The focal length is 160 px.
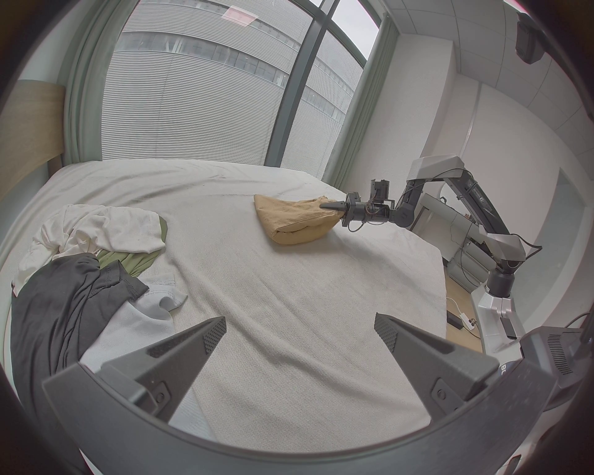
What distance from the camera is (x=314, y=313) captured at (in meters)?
0.257

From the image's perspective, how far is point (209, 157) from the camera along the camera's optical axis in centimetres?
106.0

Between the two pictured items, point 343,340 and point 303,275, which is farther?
point 303,275

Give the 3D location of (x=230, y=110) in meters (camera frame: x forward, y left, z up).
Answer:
(0.954, 0.493, 0.958)

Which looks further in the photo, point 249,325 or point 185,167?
point 185,167

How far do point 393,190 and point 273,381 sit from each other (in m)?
2.120

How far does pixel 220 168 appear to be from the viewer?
851 millimetres

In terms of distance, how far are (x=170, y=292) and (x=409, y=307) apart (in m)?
0.488

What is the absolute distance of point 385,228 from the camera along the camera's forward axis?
31.46 inches

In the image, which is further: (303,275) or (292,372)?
(303,275)

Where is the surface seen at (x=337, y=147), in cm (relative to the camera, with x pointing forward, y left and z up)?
(166.7, -46.8, 103.2)

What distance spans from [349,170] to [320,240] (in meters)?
1.830

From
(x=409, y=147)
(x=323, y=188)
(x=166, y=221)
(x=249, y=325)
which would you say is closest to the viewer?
(x=249, y=325)

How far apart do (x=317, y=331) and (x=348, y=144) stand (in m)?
2.002

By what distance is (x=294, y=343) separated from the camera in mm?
202

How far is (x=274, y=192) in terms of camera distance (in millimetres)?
694

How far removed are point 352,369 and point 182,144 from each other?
138.8cm

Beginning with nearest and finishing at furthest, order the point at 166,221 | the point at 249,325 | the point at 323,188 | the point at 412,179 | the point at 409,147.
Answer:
the point at 249,325 → the point at 166,221 → the point at 412,179 → the point at 323,188 → the point at 409,147

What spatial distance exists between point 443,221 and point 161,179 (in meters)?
2.979

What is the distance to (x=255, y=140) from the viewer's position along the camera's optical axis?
4.088 ft

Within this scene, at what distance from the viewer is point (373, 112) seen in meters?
1.583

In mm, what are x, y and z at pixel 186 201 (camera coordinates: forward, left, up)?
(405, 321, 105)

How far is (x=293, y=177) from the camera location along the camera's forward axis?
46.12 inches
